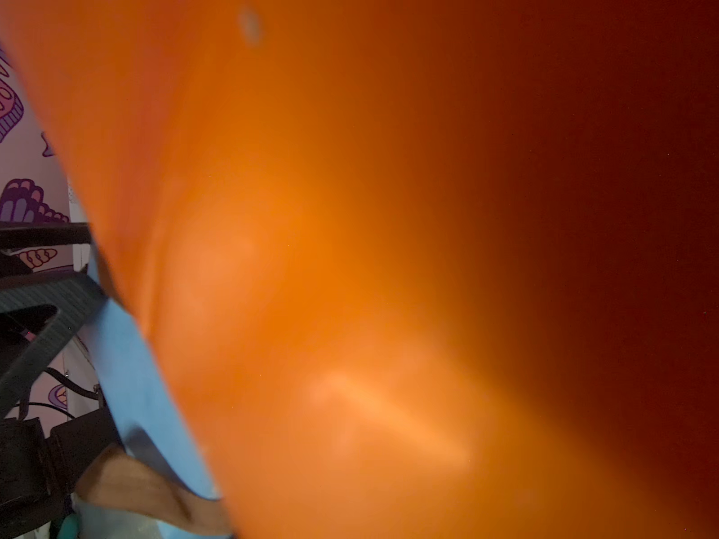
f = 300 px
[INFO] the point at column 32, row 470 distance to camera (centimetres): 28.5
[INFO] the point at column 76, row 225 z distance from camera (centimetres): 14.0
[INFO] the point at column 58, row 437 farther than the point at column 301, row 488 by (centimetres): 24.0
[INFO] d(the point at column 454, row 514, the point at column 76, row 225) (centimetres): 18.0
[INFO] shallower of the point at column 41, row 436 and the point at column 454, row 514: point at column 454, row 514
